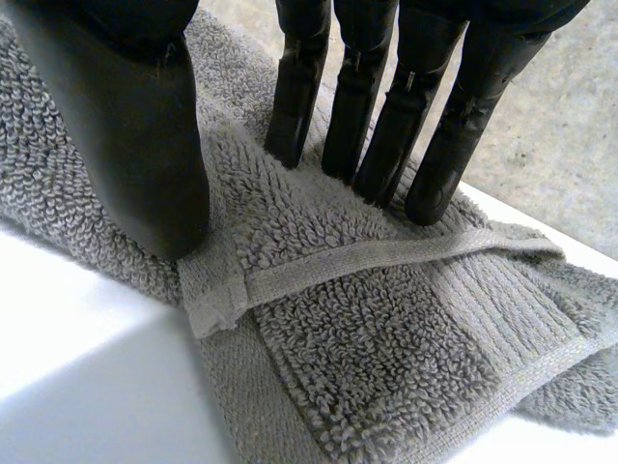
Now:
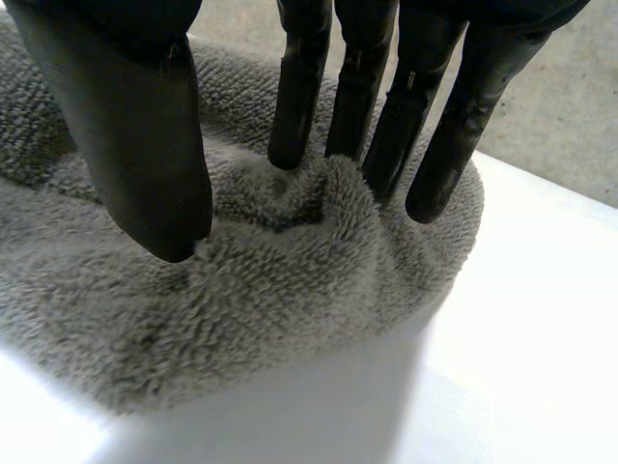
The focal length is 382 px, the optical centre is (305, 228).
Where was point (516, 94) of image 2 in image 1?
[536, 147]
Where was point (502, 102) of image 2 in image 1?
[522, 153]
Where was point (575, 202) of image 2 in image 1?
[593, 258]
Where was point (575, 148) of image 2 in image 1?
[592, 205]
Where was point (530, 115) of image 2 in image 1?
[549, 168]
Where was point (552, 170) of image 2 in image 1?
[568, 224]
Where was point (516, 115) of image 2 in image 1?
[535, 167]
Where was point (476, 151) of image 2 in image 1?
[494, 198]
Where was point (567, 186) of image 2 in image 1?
[582, 241]
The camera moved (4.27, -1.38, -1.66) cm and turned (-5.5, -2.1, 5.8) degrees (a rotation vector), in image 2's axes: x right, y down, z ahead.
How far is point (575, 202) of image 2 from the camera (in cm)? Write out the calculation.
Same point in image 1: (593, 258)
Lens distortion: small
Corrected for the turn = (593, 258) rotated by (5.5, 2.1, -5.8) degrees = (616, 191)
Disparity in x = 616 - 575 = 41 px
Pixels from centre = 616 - 305 = 311 px
Depth = (focal length · move right - pixels from centre · move ahead) / disparity = (382 · 4.27 - 311 · (-1.66)) / 41 = (1631.14 - (-516.26)) / 41 = 2147.4 / 41 = 52.4 cm
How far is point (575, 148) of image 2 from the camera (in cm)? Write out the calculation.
Same point in image 1: (592, 205)
Lens distortion: small
Corrected for the turn = (592, 205) rotated by (5.5, 2.1, -5.8) degrees = (613, 136)
Disparity in x = 613 - 575 = 38 px
Pixels from centre = 613 - 305 = 308 px
Depth = (focal length · move right - pixels from centre · move ahead) / disparity = (382 · 4.27 - 308 · (-1.66)) / 38 = (1631.14 - (-511.28)) / 38 = 2142.42 / 38 = 56.4 cm
